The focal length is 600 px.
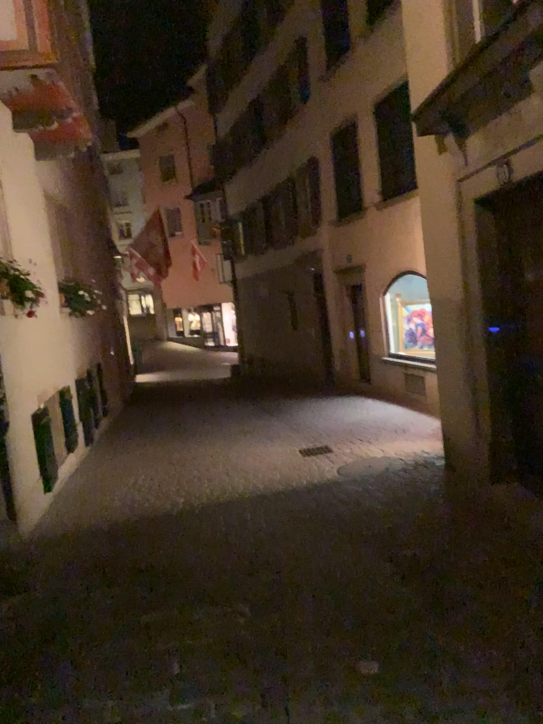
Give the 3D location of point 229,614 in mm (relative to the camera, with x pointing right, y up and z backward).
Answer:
(-225, -1418, -3299)

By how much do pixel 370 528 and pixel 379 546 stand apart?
0.35m

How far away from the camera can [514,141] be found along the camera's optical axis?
12.6 ft

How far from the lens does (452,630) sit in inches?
113

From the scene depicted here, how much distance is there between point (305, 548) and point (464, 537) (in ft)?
3.50

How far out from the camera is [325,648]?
2.84 metres

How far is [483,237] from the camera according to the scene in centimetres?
459

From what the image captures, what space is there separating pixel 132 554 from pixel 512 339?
131 inches

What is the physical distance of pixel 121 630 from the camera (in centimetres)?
324

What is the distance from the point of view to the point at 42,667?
2957 mm

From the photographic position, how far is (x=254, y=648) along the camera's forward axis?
2918 mm

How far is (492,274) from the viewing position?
4656mm

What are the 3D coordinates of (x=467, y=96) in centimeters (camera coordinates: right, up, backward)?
(135, 177, -414)

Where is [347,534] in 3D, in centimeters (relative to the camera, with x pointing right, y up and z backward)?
(56, -130, -434)

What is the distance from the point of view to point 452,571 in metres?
3.53

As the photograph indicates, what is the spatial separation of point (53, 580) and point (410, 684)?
2.57 metres
